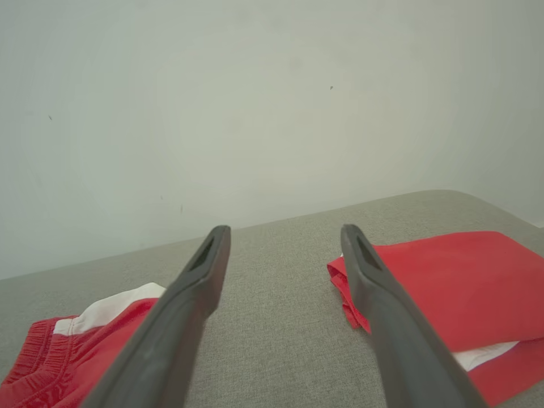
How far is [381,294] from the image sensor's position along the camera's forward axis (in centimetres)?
7.2

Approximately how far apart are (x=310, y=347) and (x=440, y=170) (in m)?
0.579

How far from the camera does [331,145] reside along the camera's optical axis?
600 millimetres

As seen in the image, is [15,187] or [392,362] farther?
[15,187]

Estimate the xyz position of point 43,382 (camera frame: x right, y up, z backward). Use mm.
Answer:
(-175, -137, -218)

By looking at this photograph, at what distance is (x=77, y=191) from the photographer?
0.609 meters

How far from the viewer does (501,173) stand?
25.61 inches

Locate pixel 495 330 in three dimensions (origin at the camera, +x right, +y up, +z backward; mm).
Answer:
(166, -95, -191)

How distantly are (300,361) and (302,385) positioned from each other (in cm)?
1.9

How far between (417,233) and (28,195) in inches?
29.50

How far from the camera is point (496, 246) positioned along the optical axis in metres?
0.276

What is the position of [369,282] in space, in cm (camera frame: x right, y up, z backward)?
(2.7, -2.2, -7.6)

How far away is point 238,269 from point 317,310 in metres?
0.123

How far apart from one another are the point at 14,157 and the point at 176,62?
15.00 inches

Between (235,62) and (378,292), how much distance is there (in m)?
0.555

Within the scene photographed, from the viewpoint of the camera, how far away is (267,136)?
58.7 centimetres

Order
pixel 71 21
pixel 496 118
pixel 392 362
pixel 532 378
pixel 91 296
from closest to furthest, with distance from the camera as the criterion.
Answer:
pixel 392 362 < pixel 532 378 < pixel 91 296 < pixel 71 21 < pixel 496 118

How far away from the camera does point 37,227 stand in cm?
63.5

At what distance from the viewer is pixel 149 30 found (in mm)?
506

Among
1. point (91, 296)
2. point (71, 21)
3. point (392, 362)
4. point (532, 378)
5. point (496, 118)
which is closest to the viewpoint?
point (392, 362)

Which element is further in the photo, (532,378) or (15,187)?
(15,187)

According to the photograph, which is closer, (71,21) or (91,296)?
(91,296)

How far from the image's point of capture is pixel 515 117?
59.8 cm
